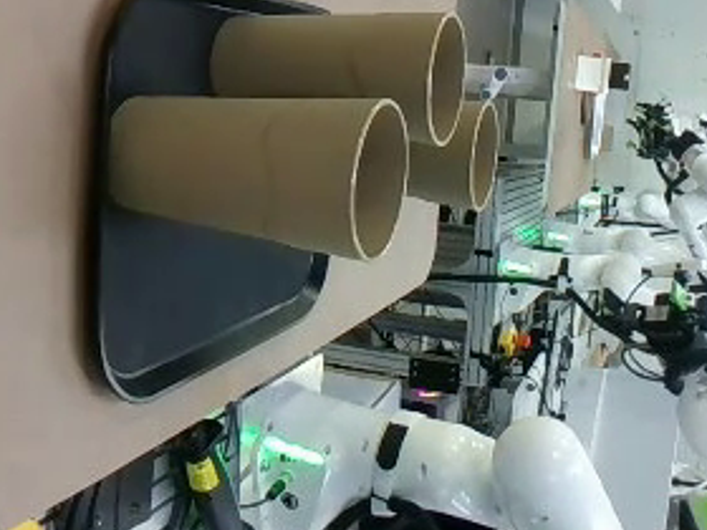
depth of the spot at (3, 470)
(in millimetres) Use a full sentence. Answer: Seen from the camera, the spot at (3, 470) lies at a depth of 465 millimetres.
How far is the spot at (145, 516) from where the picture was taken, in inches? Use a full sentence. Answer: The spot at (145, 516) has a depth from the camera of 33.3 inches.
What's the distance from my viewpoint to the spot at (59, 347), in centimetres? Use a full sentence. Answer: The camera is separated from the spot at (59, 347) by 50.8 centimetres.
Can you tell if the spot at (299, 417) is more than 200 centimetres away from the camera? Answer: no
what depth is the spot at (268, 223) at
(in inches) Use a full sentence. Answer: From the viewpoint of this photo, the spot at (268, 223) is 18.4 inches away.
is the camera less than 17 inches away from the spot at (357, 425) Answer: no
